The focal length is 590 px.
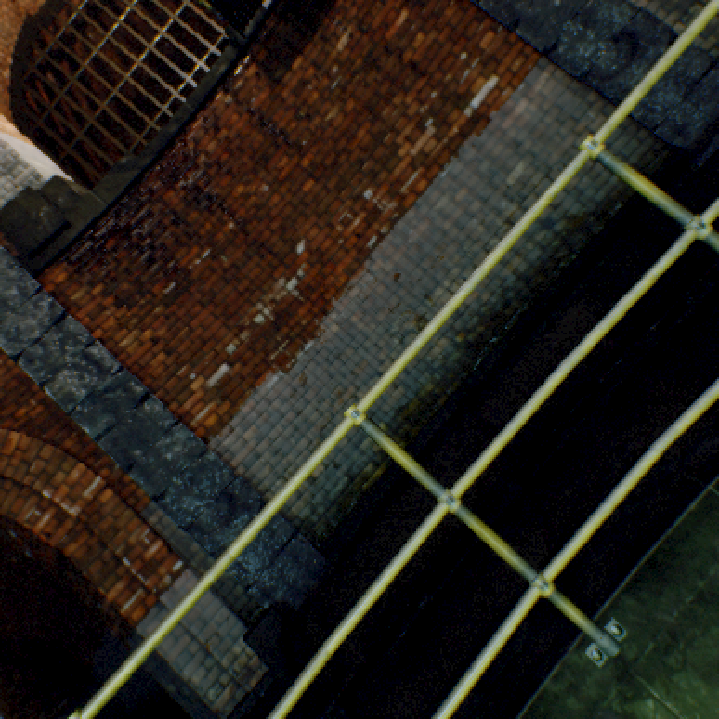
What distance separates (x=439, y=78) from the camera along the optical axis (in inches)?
224

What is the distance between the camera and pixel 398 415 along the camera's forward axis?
19.5 ft

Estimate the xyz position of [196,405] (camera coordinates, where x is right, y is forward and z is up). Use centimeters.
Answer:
(-163, 587, -44)

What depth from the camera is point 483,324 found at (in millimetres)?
5888

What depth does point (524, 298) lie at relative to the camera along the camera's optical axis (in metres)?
5.82

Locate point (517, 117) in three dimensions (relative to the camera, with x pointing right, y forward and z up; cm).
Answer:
(149, 557, 230)

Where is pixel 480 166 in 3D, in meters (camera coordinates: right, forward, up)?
(1.17, 5.74, 1.90)

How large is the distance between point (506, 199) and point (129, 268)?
3.90 m

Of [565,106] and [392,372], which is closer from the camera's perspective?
[392,372]

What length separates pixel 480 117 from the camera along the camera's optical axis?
18.6ft

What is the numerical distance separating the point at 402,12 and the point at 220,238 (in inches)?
113

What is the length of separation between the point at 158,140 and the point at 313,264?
2.15m

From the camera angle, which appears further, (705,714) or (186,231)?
(186,231)

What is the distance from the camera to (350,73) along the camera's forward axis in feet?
19.3

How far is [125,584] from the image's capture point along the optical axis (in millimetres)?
5355

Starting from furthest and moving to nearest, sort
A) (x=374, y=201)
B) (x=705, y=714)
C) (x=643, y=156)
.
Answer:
1. (x=374, y=201)
2. (x=643, y=156)
3. (x=705, y=714)

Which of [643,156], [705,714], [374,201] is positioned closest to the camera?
[705,714]

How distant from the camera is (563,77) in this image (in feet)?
17.6

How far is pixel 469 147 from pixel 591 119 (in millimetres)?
1105

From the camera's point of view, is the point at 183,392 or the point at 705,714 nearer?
the point at 705,714

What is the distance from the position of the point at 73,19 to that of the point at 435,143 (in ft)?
24.1

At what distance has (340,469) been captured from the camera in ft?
19.2

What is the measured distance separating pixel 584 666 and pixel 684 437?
1148 millimetres
